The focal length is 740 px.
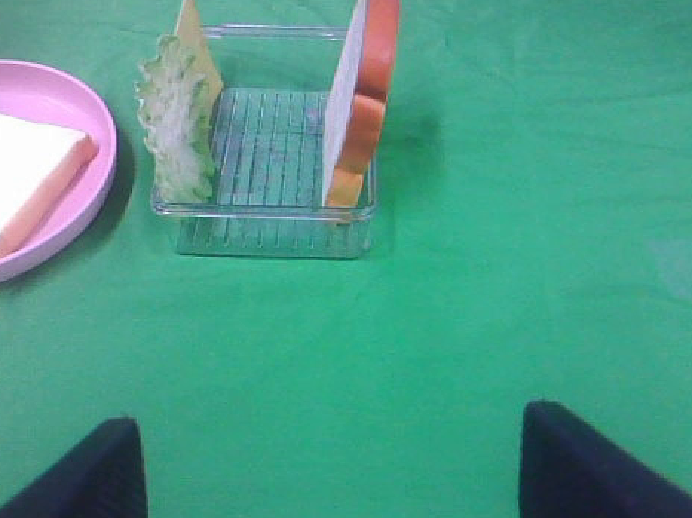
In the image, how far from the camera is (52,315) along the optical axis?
1.408 ft

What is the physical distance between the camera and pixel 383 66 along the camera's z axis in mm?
402

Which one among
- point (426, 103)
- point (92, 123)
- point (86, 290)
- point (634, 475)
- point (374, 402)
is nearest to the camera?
point (634, 475)

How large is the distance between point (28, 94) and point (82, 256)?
15.7 cm

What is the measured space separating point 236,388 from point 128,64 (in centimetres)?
31.6

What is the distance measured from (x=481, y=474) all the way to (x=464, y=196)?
199 mm

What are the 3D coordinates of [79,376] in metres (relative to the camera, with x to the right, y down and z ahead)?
(-0.146, 0.064, 0.403)

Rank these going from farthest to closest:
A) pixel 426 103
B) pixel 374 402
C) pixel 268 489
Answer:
pixel 426 103 > pixel 374 402 > pixel 268 489

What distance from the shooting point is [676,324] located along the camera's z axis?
17.30 inches

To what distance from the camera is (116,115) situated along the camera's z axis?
549mm

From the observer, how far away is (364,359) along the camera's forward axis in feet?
1.365

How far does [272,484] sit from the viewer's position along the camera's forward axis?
366 millimetres

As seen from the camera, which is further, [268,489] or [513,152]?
[513,152]

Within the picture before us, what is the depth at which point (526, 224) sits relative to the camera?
0.488 meters

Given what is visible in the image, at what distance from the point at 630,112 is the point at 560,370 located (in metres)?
0.248

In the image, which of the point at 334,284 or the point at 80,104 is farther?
the point at 80,104

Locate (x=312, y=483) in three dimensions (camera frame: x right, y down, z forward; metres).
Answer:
(-0.017, 0.111, 0.367)

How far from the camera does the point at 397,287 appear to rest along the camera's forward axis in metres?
0.451

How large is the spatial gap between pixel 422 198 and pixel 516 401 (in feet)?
0.525

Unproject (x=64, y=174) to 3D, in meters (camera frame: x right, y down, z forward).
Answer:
(-0.185, -0.056, 0.485)

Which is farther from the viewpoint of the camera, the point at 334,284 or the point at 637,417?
the point at 334,284

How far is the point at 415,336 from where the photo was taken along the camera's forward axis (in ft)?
1.403

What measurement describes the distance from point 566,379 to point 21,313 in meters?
0.312
